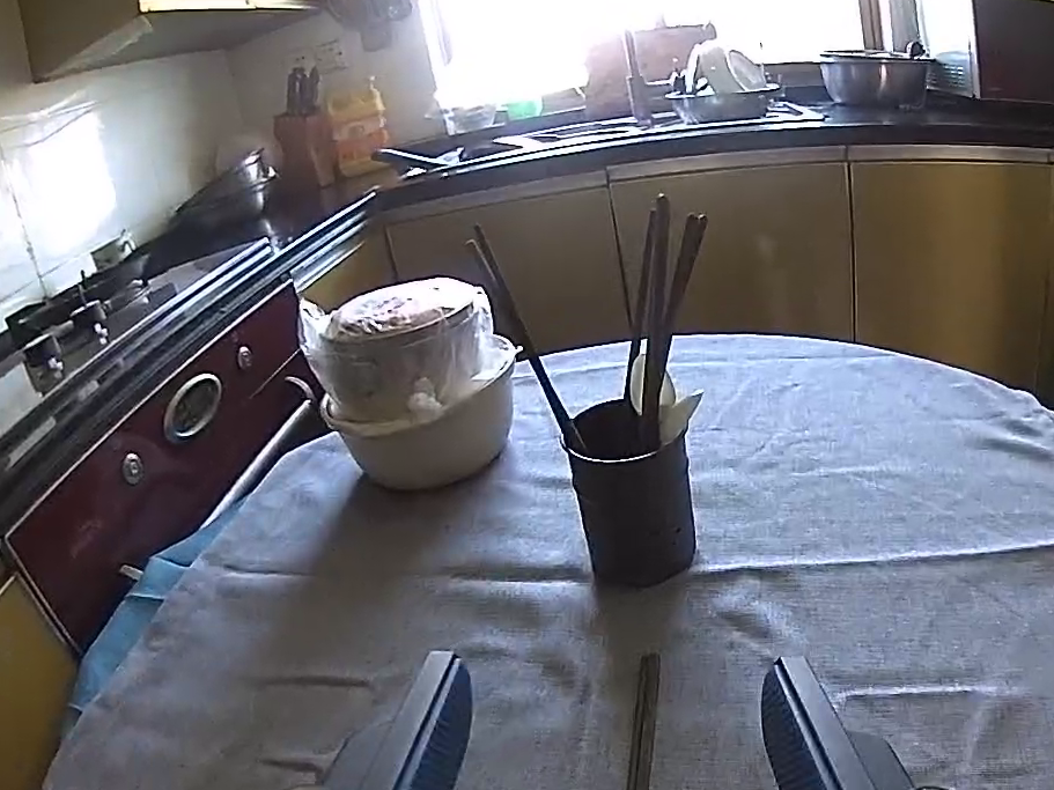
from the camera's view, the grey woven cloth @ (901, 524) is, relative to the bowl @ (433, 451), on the right.
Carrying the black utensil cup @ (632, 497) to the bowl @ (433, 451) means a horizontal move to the left in the frame.
